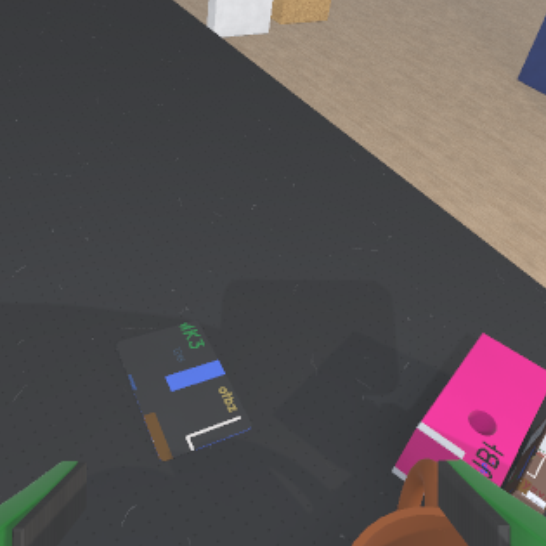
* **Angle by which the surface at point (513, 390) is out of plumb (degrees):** 90°
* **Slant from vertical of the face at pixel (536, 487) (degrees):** 90°
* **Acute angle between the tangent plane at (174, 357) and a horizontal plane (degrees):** 0°
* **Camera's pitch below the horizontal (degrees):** 42°
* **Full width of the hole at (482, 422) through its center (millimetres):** 15 millimetres
